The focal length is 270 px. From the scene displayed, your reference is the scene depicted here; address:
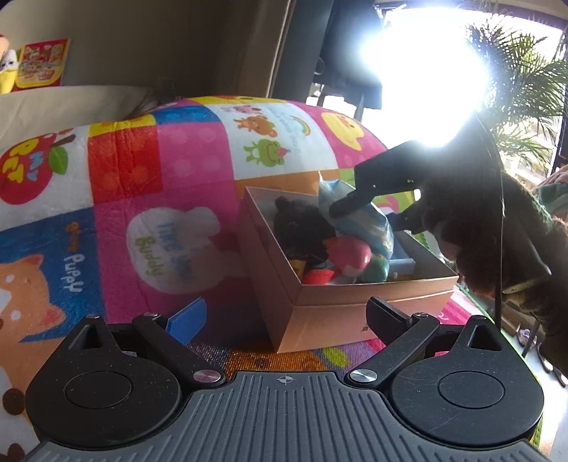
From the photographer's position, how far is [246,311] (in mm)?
229

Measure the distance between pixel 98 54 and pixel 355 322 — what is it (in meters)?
1.22

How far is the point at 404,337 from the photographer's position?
0.261 feet

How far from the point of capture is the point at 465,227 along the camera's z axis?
174 millimetres

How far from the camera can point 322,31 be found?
852mm

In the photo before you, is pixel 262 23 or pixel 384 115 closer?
pixel 262 23

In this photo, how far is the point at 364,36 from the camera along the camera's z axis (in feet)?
4.34

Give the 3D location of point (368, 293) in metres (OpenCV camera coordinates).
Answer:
(0.062, 0.044, 0.188)

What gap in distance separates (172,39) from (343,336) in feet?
3.95

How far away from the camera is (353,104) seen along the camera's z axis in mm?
1530

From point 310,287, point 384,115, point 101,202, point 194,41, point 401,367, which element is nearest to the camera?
point 401,367

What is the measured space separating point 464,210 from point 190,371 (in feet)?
0.68

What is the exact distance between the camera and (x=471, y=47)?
1.11m

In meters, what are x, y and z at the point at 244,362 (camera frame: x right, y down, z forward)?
(-0.030, 0.094, 0.178)

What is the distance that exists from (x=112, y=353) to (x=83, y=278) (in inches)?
7.71

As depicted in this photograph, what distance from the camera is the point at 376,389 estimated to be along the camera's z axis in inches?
2.30

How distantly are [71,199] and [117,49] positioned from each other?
3.047 feet

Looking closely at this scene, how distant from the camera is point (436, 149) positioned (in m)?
0.19

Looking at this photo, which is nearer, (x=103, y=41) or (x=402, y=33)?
(x=103, y=41)

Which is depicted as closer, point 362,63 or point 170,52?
point 170,52

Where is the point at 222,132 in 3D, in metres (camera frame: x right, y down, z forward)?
(-0.091, -0.147, 0.355)

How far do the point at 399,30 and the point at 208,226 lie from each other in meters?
2.62

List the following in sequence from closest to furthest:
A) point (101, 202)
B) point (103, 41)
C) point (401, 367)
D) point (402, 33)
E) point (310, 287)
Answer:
point (401, 367), point (310, 287), point (101, 202), point (103, 41), point (402, 33)
